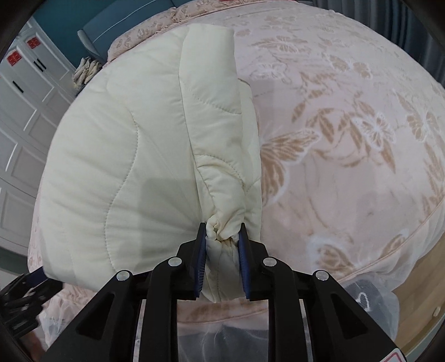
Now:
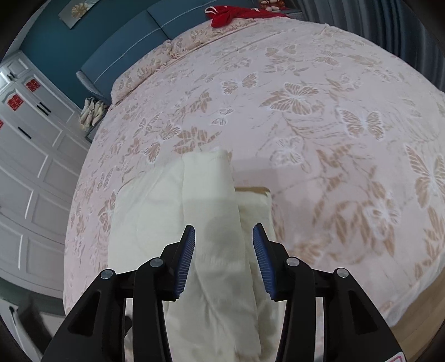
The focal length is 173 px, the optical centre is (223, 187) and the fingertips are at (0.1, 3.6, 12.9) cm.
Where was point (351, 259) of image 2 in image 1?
[343, 160]
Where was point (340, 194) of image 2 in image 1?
[323, 102]
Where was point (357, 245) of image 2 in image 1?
[348, 146]
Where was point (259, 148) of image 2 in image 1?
[240, 68]
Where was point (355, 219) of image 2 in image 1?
[343, 123]
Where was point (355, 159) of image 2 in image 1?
[340, 82]
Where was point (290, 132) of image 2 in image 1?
[274, 60]
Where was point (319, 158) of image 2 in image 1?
[301, 76]
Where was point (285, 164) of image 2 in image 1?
[265, 78]
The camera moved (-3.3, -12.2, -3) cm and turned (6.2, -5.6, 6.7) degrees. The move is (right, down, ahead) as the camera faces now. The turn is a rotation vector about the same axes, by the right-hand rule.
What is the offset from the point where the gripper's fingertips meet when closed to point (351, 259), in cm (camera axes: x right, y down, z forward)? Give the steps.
Match in image 1: (343, 160)
Lens distortion: too large to triangulate
Depth by eye: about 16.6 cm
Right of the camera: about 16.9 cm
Down from the camera: about 9.4 cm
From the fingertips = (right, down, depth) - fingertips = (16.9, 9.4, 16.6) - (0.1, 3.6, 12.9) = (16.8, 5.8, 3.7) cm
Is that point where the fingertips would close? no
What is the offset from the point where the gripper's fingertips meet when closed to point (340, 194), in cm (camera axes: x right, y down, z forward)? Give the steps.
Match in image 1: (323, 102)
Lens distortion: too large to triangulate
Depth by eye: about 21.3 cm
Right of the camera: about 17.2 cm
Down from the camera: about 1.0 cm
From the fingertips = (right, down, depth) - fingertips = (17.2, 1.0, 21.3) - (0.1, 3.6, 12.9) = (17.1, -2.6, 8.4) cm
Is that point where the fingertips would close? no
